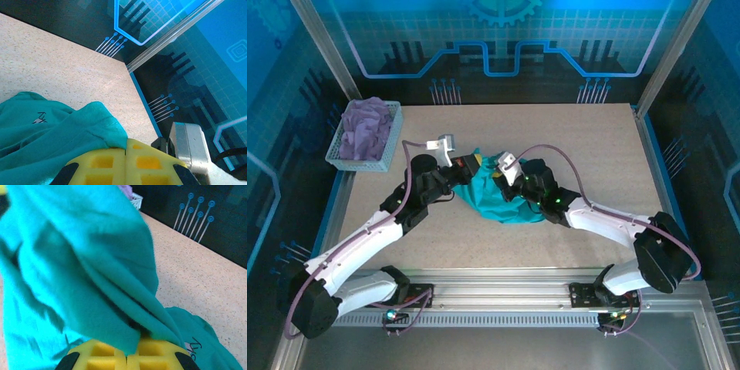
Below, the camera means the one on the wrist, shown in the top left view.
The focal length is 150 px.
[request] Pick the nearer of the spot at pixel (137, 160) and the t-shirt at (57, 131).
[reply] Should be the spot at pixel (137, 160).
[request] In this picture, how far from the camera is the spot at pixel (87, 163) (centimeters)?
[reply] 6.4 centimeters from the camera.
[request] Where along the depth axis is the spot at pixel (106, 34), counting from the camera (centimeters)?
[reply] Maybe 65.3 centimeters.
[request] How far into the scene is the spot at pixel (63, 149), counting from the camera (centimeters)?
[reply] Depth: 9.3 centimeters.
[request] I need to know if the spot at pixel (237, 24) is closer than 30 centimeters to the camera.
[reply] No
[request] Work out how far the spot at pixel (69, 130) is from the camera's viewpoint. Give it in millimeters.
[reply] About 97 millimeters.
